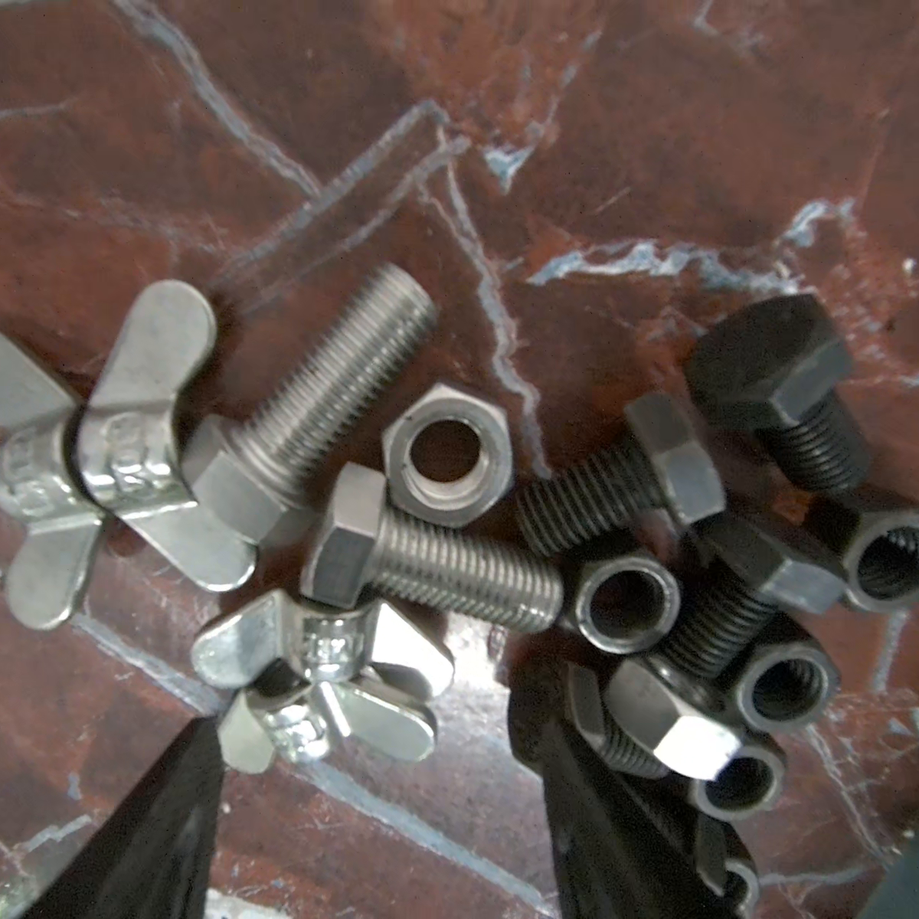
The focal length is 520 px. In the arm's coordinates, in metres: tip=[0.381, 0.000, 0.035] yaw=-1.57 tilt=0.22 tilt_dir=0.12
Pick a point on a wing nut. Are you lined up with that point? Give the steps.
Wing nut: at (338, 717)
Spot straight below the gripper: (384, 707)
Offset right in the image ≈ -0.009 m
Offset up in the image ≈ -0.003 m
Image right, in the arm's axes = (cos(yaw), sin(yaw)) = (cos(-1.57), sin(-1.57)) = (0.001, -1.000)
Image up, in the arm's axes = (-sin(yaw), cos(yaw)) = (1.000, 0.001)
Move = offset right × image right + offset up × image up = -0.009 × (0.001, -1.000) + (-0.003) × (1.000, 0.001) = (-0.003, 0.009) m
Target = tip + move = (0.381, 0.000) + (-0.003, 0.009) = (0.378, 0.009) m
Distance to move = √((-0.003)² + 0.009²) = 0.009 m
Lined up (within 0.02 m)? 0.009 < 0.02, so yes
